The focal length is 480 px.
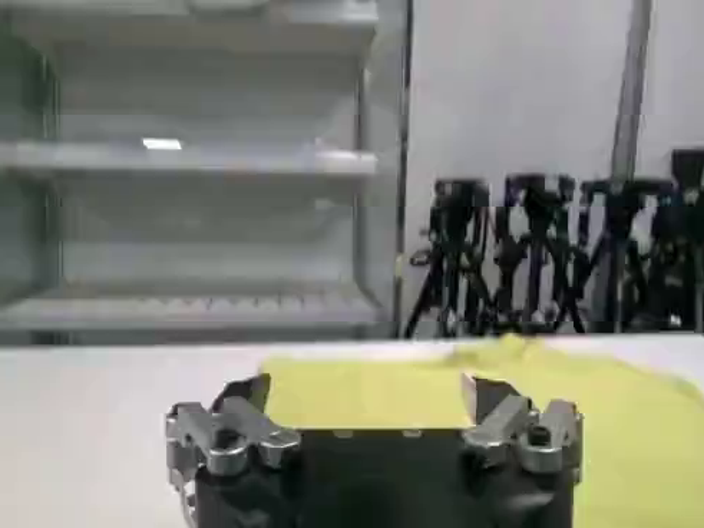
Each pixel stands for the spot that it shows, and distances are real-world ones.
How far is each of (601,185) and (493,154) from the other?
42.0 centimetres

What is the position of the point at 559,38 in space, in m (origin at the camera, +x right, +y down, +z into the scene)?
(0.769, -0.837, 1.774)

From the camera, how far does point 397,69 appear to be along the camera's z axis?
1042 mm

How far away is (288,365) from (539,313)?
1.094m

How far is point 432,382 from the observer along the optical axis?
0.582m

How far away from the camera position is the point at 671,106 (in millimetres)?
1894

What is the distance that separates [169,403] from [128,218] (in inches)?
41.31

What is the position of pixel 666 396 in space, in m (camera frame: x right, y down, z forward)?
(0.367, 0.155, 0.557)

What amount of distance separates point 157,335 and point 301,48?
928 millimetres

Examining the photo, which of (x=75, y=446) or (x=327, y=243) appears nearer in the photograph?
(x=75, y=446)

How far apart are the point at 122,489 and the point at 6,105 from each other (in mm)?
1208

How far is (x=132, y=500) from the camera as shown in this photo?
345 mm

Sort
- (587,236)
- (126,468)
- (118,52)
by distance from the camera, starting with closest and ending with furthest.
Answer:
(126,468) < (118,52) < (587,236)

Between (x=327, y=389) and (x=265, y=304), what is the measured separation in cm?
65.8

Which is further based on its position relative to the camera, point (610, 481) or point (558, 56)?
point (558, 56)

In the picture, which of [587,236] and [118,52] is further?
[587,236]

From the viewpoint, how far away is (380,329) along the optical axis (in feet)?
3.694

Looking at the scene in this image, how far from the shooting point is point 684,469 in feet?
1.339

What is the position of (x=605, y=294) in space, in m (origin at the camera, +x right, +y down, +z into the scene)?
(0.791, 0.097, 1.491)

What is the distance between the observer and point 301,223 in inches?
58.68

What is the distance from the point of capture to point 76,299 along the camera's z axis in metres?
1.181

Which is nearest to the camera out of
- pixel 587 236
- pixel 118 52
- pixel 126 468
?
pixel 126 468

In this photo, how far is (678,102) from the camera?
74.68 inches
